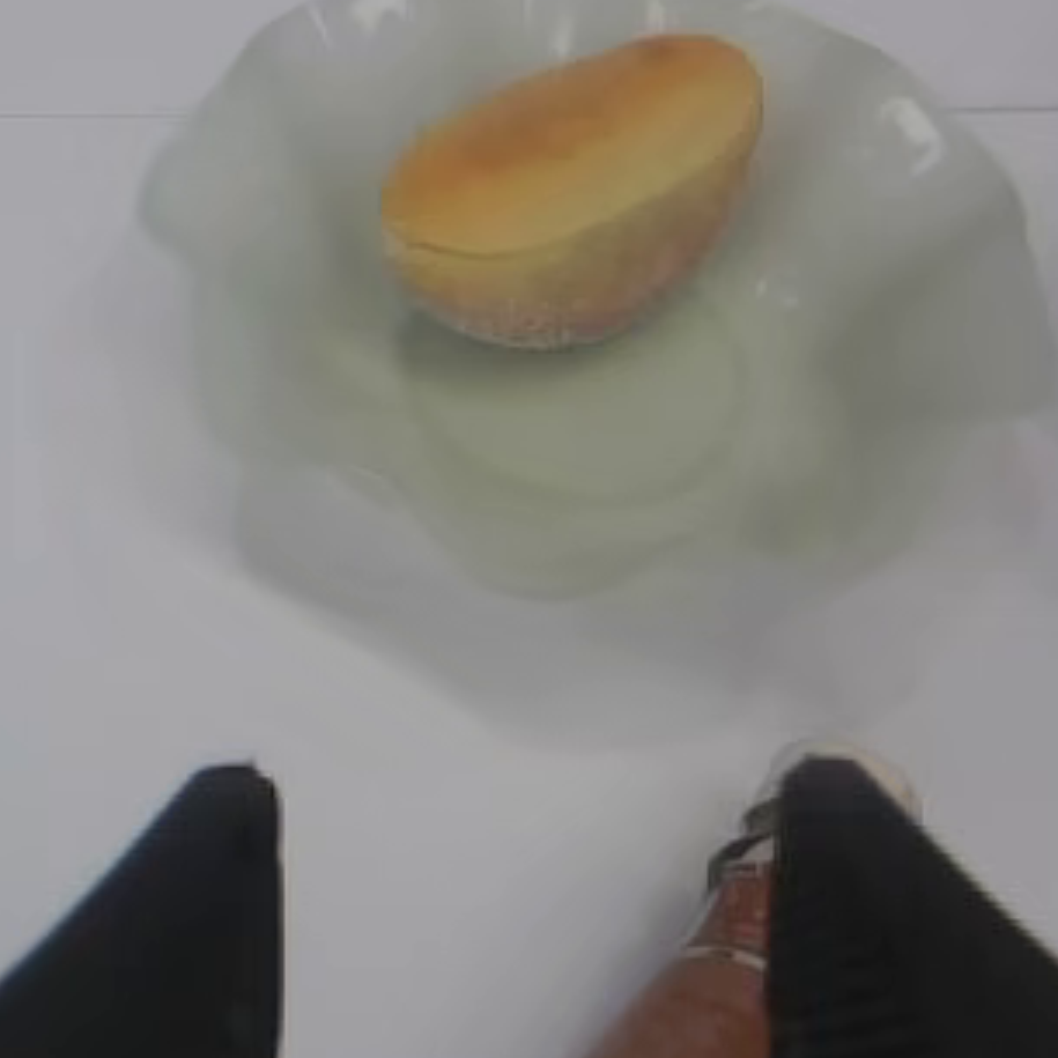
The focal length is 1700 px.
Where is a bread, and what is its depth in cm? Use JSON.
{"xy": [549, 213], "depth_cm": 40.4}
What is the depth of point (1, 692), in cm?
37.6
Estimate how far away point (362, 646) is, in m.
0.392
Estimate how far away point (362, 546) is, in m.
0.409
